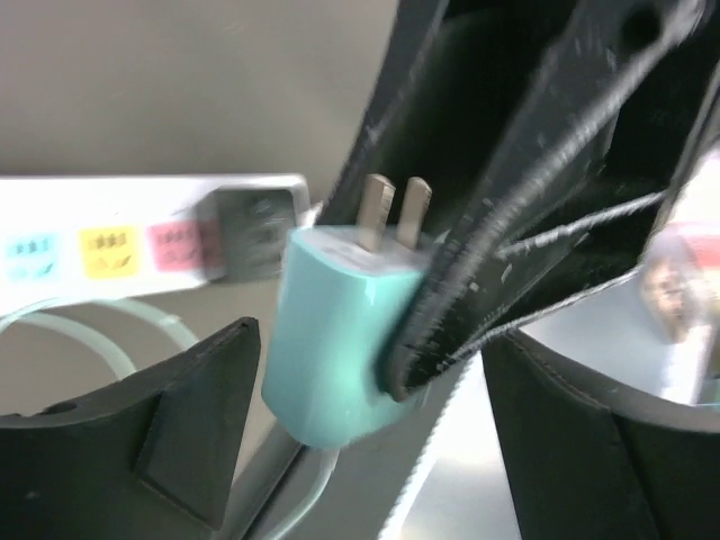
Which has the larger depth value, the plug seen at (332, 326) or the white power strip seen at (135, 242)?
white power strip
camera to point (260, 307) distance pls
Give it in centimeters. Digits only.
36.5
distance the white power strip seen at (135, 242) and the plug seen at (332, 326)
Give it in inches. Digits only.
10.0
